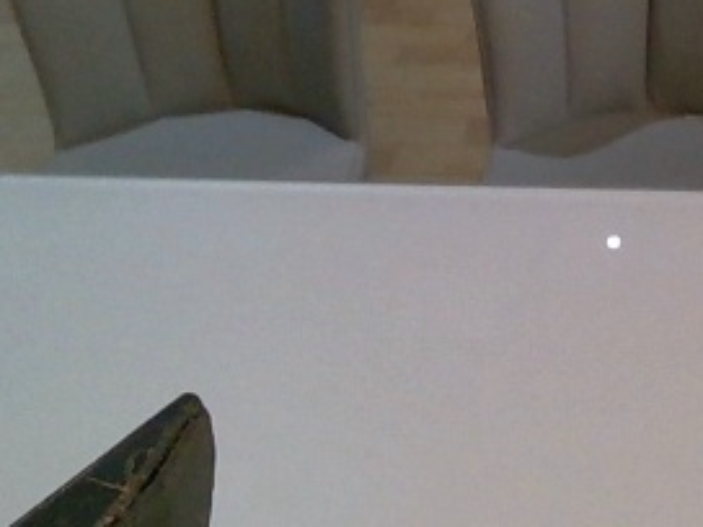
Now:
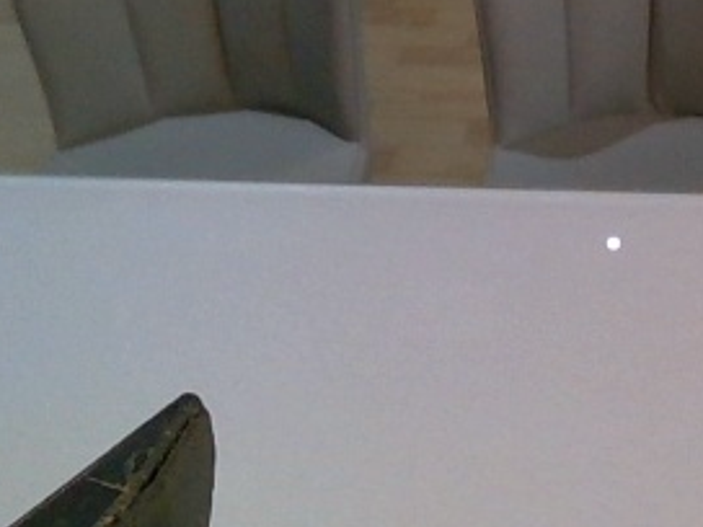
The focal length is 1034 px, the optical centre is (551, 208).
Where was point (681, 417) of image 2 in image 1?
[678, 413]
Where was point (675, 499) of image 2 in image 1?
[673, 496]
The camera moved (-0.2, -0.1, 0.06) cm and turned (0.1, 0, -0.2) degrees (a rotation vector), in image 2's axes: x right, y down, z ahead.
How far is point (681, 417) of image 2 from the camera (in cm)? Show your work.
Match in image 1: (678, 413)
Lens distortion: small
Without the rotation = (678, 413) rotated by (-0.1, 0, 0.2) degrees = (677, 415)
Disparity in x = 677 - 681 = -4 px, too small to triangulate
Estimated depth ≈ 60.0 cm
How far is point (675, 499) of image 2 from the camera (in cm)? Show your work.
Match in image 1: (673, 496)
Lens distortion: small
Without the rotation = (673, 496) rotated by (-0.1, 0, 0.2) degrees = (672, 498)
Disparity in x = 672 - 675 = -3 px, too small to triangulate
Estimated depth ≈ 54.7 cm
